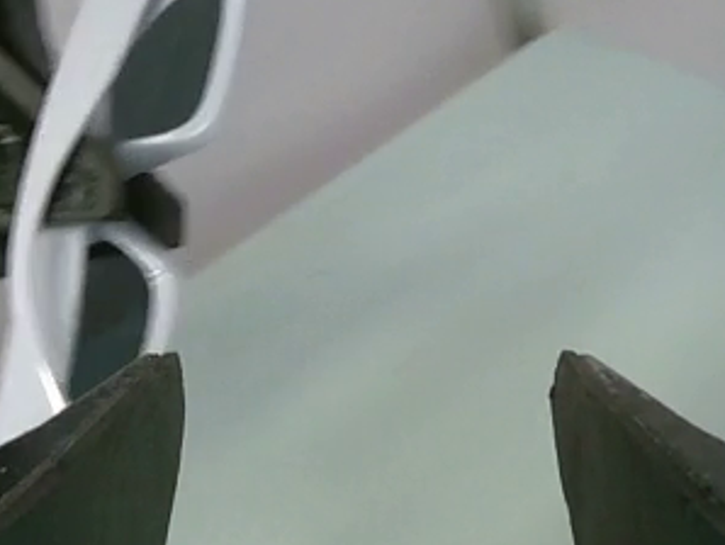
Say the depth of the surface at (8, 100). Reply in plain English. -> That's 21.8 centimetres.
What's the extra depth of the surface at (497, 110) beyond the surface at (220, 402)? Reply in plain English. -> 17.0 centimetres.
Would the surface at (190, 436) be more than 100 centimetres from the camera in this shot? Answer yes or no. -> no
Camera distance of the surface at (32, 190)? Reply in plain English. -> Looks like 20.7 centimetres.
Quick one: the surface at (380, 453) or the surface at (412, 137), which is farther out from the camera? Reply in plain English. -> Looks like the surface at (412, 137).
